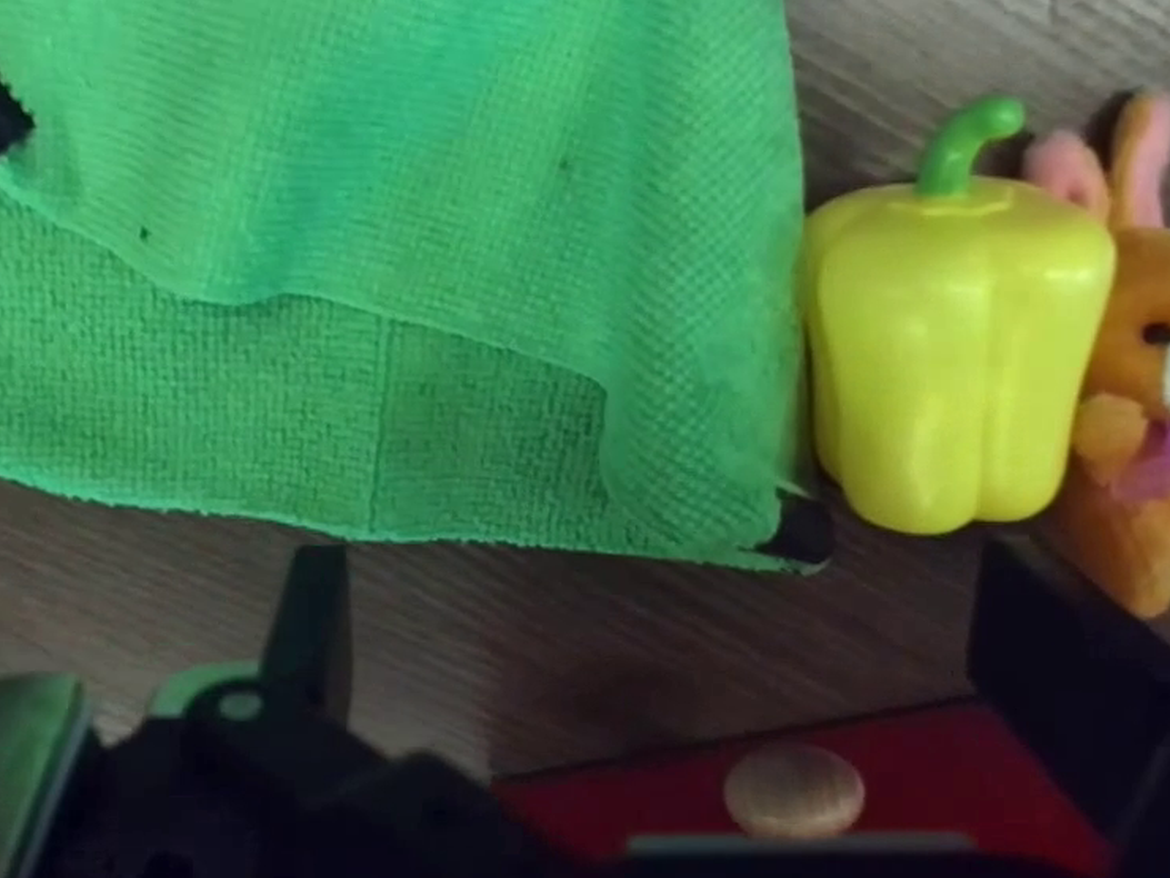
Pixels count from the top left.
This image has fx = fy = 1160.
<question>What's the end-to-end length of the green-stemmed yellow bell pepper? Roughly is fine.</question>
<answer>7 cm</answer>
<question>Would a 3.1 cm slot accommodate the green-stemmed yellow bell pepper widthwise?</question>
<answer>no</answer>
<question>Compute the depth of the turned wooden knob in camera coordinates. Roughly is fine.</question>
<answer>18 cm</answer>
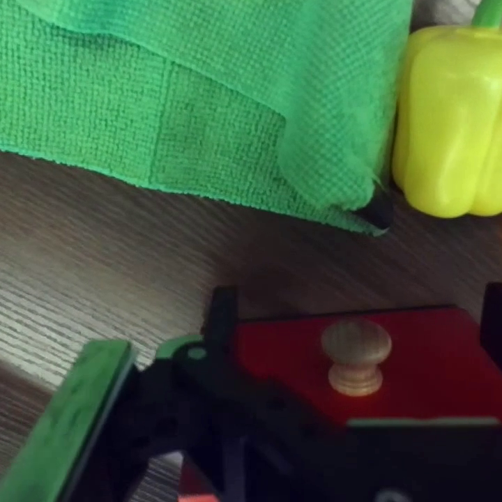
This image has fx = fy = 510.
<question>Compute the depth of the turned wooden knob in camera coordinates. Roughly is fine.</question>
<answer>15 cm</answer>
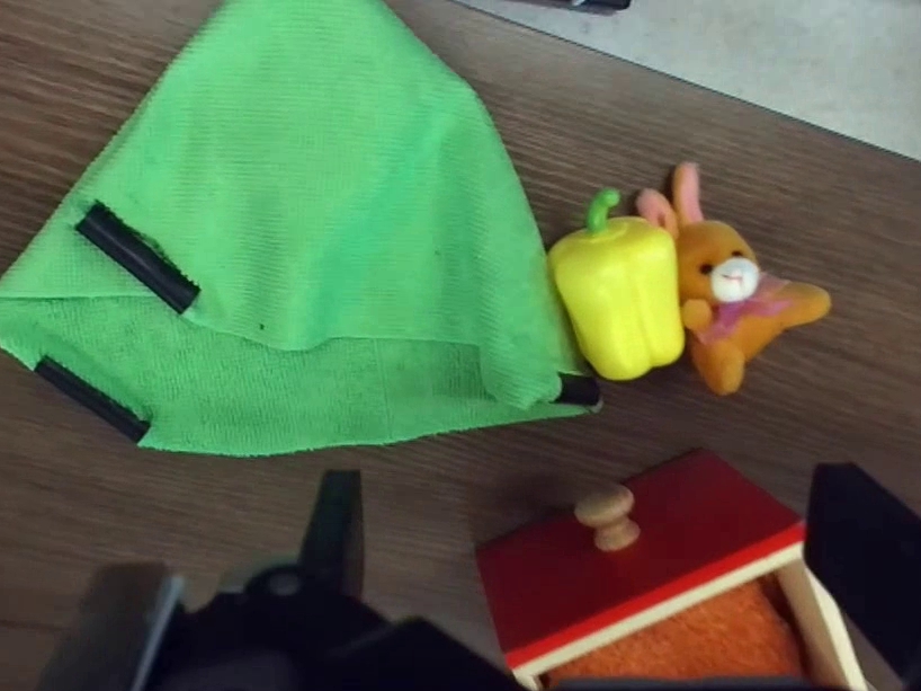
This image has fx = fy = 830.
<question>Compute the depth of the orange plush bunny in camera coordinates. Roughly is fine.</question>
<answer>31 cm</answer>
